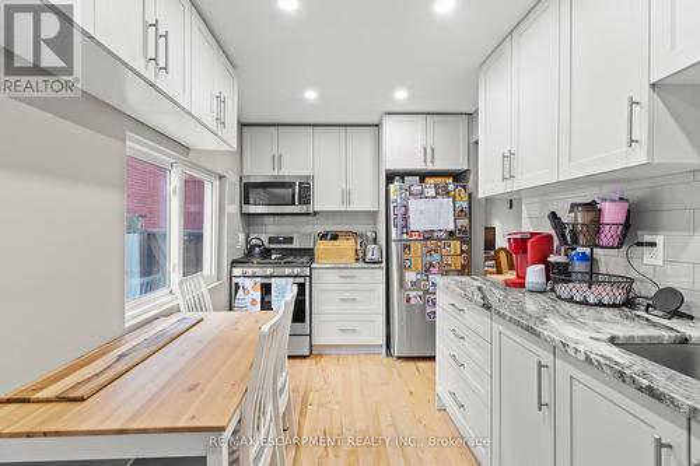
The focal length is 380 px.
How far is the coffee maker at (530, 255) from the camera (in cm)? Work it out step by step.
Edge pixels: (523, 231), (523, 287)
Physical span ≈ 32.8 cm
Span in pixels = 287 − 231 = 56 px
Depth = focal length × physical span / span in pixels = 380 × 32.8 / 56 = 222.6 cm
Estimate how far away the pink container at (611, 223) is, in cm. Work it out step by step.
Edge pixels: (615, 198), (612, 248)
Physical span ≈ 22.4 cm
Span in pixels = √((615 − 612)² + (248 − 198)²) = 50 px
Depth = focal length × physical span / span in pixels = 380 × 22.4 / 50 = 170.2 cm
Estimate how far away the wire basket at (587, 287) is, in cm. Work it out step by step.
Edge pixels: (551, 284), (632, 292)
Physical span ≈ 36.2 cm
Span in pixels = √((632 − 551)² + (292 − 284)²) = 81 px
Depth = focal length × physical span / span in pixels = 380 × 36.2 / 81 = 169.8 cm
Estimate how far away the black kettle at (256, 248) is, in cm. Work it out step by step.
Edge pixels: (246, 250), (270, 250)
Physical span ≈ 27.2 cm
Span in pixels = 270 − 246 = 24 px
Depth = focal length × physical span / span in pixels = 380 × 27.2 / 24 = 430.7 cm
